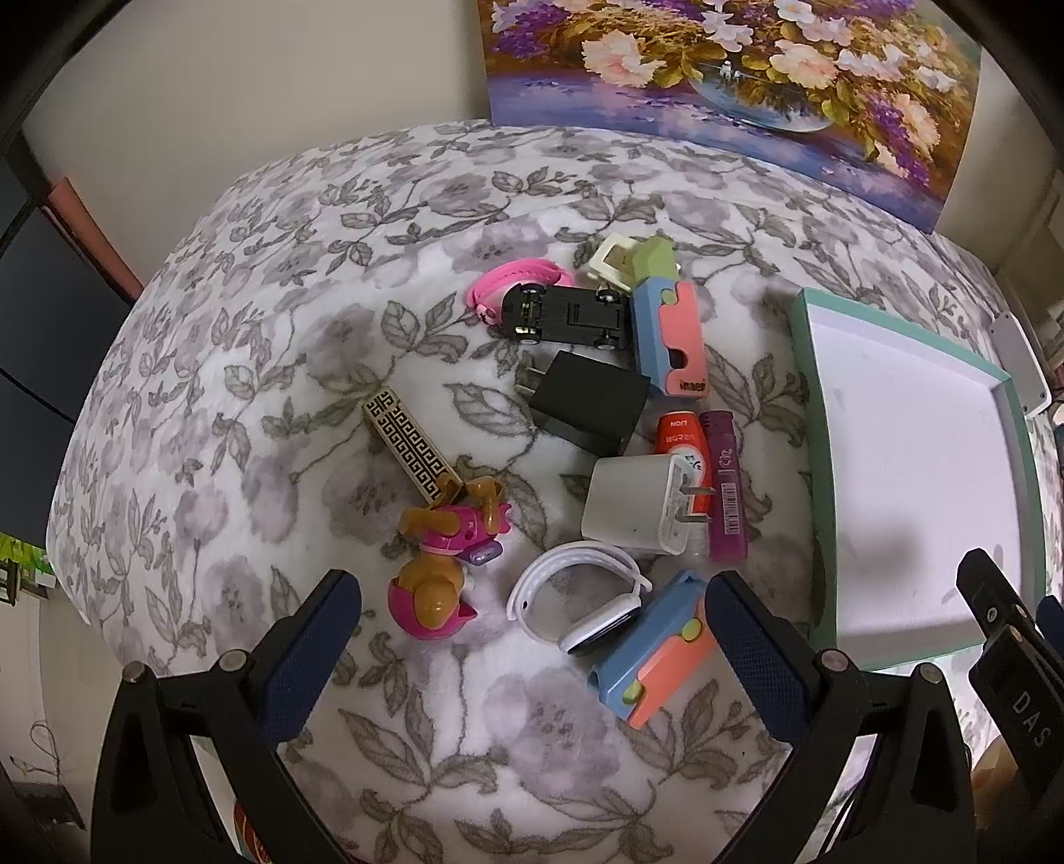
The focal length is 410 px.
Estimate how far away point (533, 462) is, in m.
0.217
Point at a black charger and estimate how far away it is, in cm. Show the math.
Location: (589, 403)
Edge pixels: (538, 380), (637, 422)
Span in pixels = √((637 − 538)² + (422 − 380)²) = 108 px
Real span ≈ 5.4 cm
Depth = focal length × real span ÷ span in pixels = 410 × 5.4 ÷ 108 = 20.5 cm
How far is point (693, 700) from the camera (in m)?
0.163
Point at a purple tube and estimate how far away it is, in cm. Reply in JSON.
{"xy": [729, 514], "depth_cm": 18.6}
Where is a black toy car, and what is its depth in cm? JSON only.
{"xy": [537, 313], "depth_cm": 22.1}
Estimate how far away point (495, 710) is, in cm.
17.1
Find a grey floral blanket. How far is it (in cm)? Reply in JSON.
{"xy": [227, 472], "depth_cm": 23.3}
